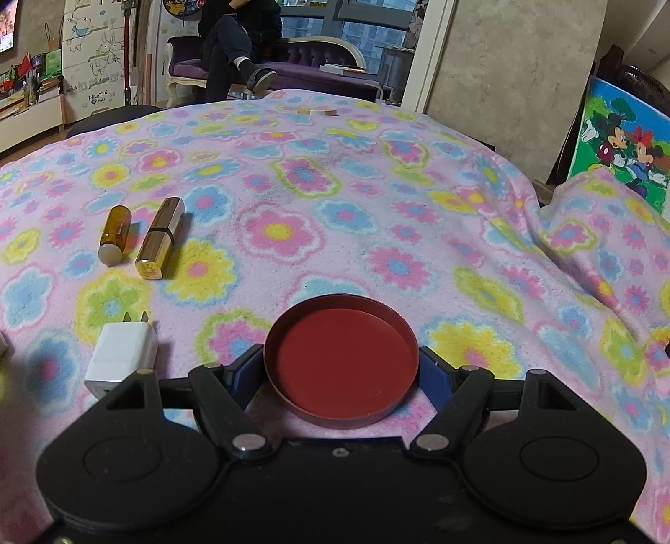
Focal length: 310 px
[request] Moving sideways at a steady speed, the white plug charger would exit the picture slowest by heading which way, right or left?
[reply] right
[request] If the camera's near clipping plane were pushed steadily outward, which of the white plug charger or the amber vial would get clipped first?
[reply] the white plug charger
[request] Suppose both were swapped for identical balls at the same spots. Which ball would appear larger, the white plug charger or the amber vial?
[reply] the white plug charger
